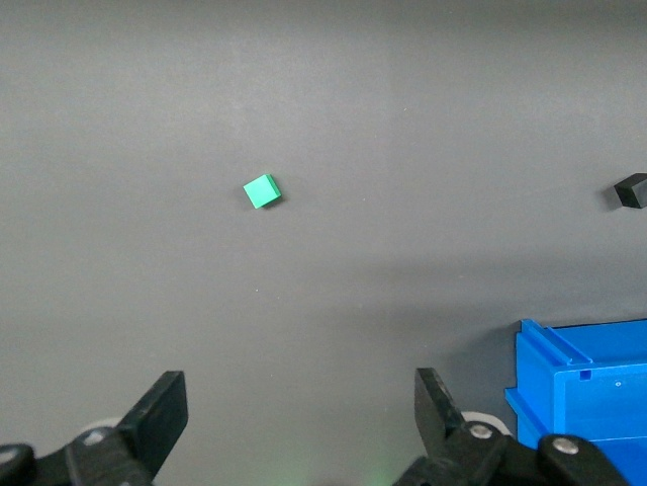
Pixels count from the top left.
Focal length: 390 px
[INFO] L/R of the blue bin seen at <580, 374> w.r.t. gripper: right
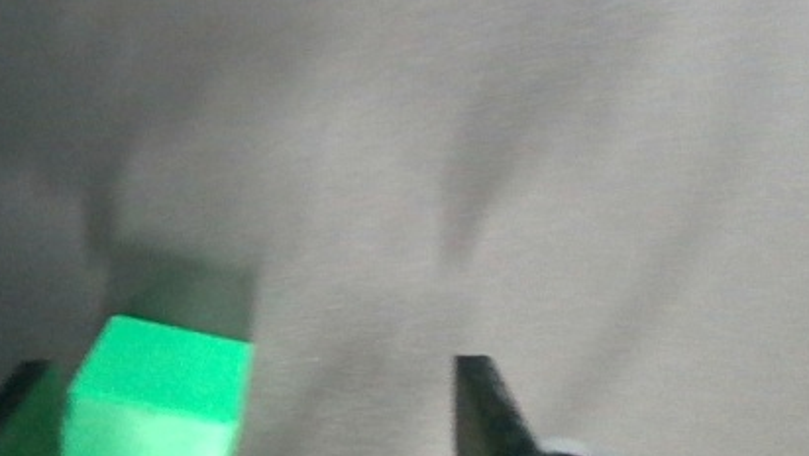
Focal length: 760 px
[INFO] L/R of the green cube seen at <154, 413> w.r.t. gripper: left
